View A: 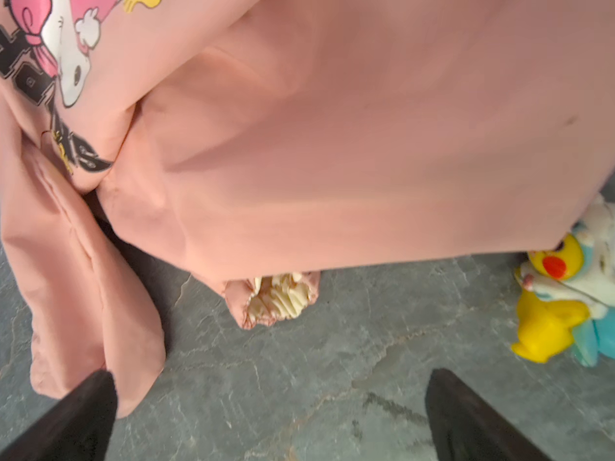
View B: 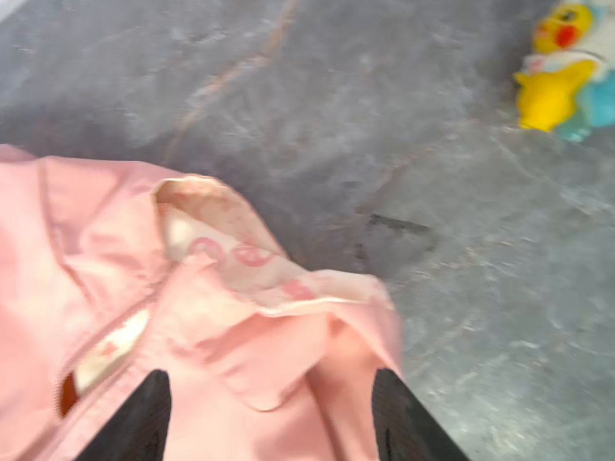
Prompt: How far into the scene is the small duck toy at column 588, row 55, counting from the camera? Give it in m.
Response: 0.148m

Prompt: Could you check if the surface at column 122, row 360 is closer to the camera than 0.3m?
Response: yes

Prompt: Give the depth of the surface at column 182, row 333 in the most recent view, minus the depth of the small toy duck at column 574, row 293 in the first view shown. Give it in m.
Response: 0.039m

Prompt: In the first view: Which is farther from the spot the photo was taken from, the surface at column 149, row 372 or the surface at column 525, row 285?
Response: the surface at column 149, row 372

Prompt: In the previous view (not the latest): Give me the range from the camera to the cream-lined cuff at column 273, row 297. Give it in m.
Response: 0.213m

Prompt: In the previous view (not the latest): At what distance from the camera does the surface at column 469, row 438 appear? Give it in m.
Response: 0.078m

